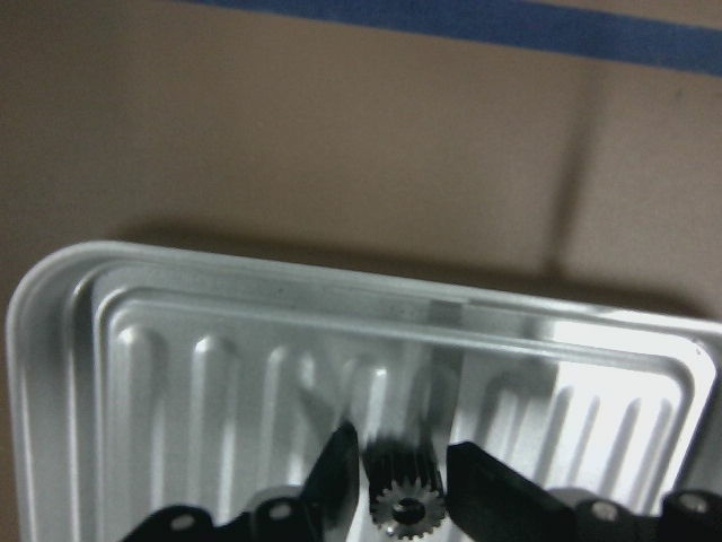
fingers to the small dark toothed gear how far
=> 0.028 m.
